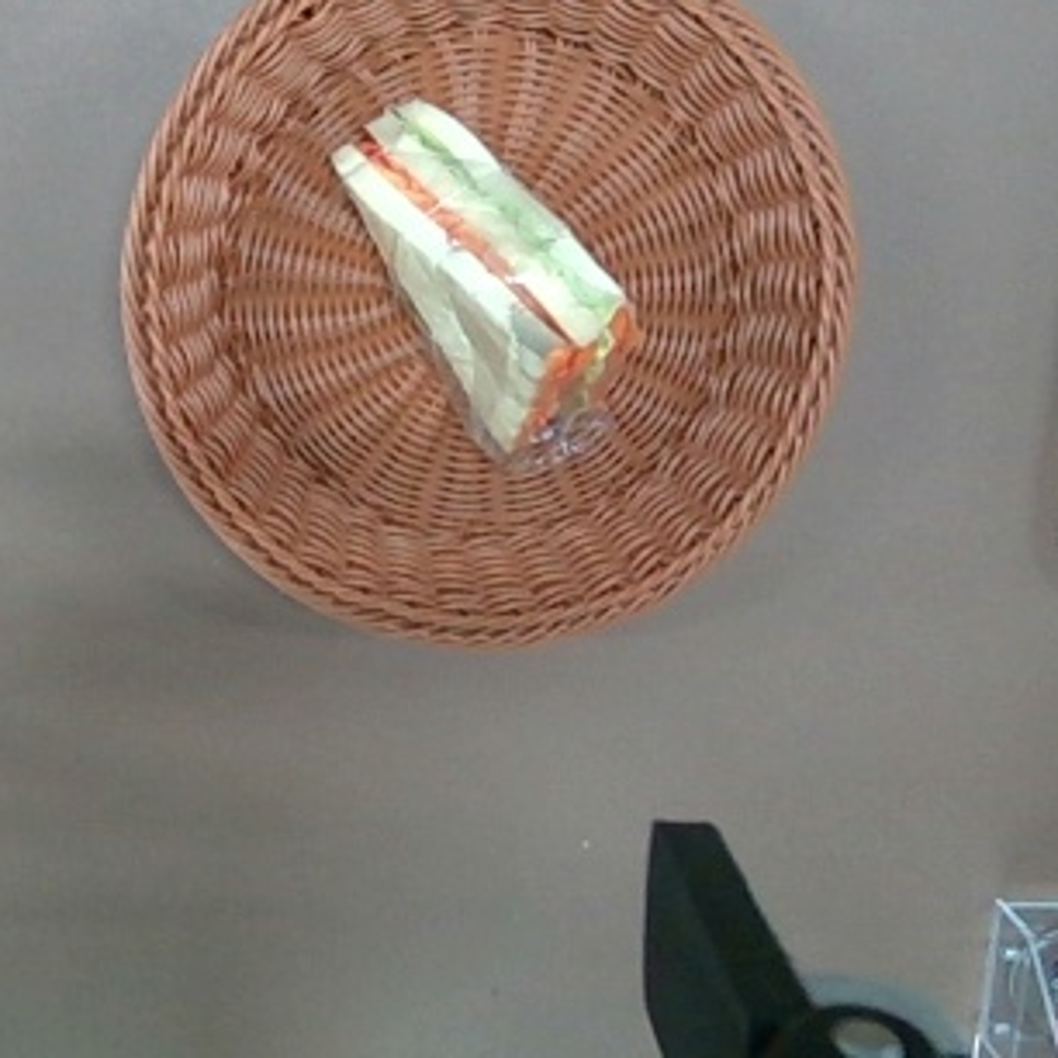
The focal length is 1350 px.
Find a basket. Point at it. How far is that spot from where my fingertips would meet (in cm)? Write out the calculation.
Where the fingertips would meet: pixel (262, 842), depth ≈ 16.3 cm
Basket: pixel (596, 57), depth ≈ 55.8 cm
Ahead = object depth − fingertip depth = 55.8 − 16.3 = 39.5 cm
Right of the fingertips ≈ 11.0 cm
Down from the fingertips ≈ -20.0 cm
Total distance = √(ahead² + right² + down²) = √(39.5² + 11.0² + (-20.0)²) = 45.6 cm
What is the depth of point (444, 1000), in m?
0.656
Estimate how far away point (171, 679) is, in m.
0.621
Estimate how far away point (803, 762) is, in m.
0.633
